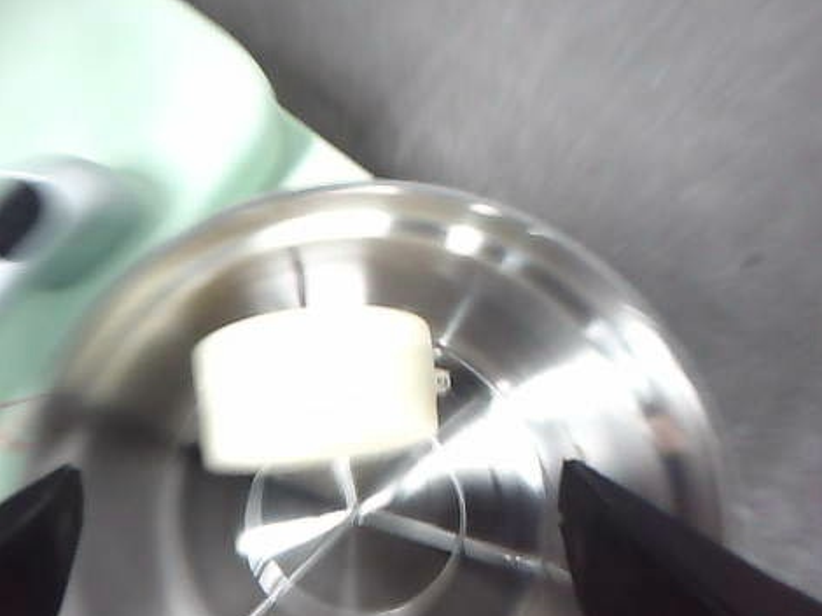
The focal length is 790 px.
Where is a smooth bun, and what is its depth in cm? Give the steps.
Position in the image: (310, 384)
Endpoints: (311, 308), (328, 463)
Size in pixels = √((328 − 311)² + (463 − 308)²) = 156 px
Physical size ≈ 3.7 cm
Depth = focal length × physical size / size in pixels = 790 × 3.7 / 156 = 18.7 cm
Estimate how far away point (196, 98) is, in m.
0.238
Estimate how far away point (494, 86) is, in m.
0.337
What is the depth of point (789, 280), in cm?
31.9
